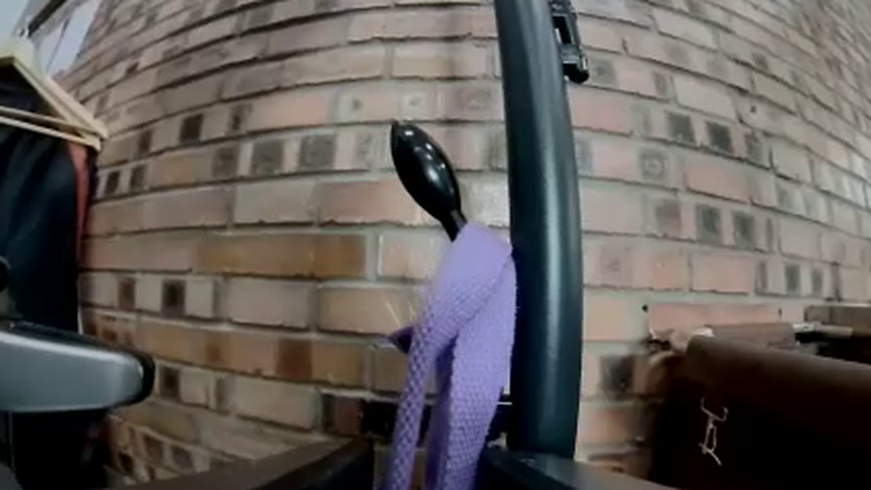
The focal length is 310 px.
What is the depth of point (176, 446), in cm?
35.6
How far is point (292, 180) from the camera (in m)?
0.343
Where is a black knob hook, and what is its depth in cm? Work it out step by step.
Location: (429, 174)
Edges: (406, 189), (452, 166)
Span in the image = sqrt((452 - 406)**2 + (189 - 166)**2) = 51 px
Physical span ~ 1.9 cm
Depth = focal length * physical span / span in the image = 310 * 1.9 / 51 = 11.5 cm
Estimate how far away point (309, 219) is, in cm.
34.1
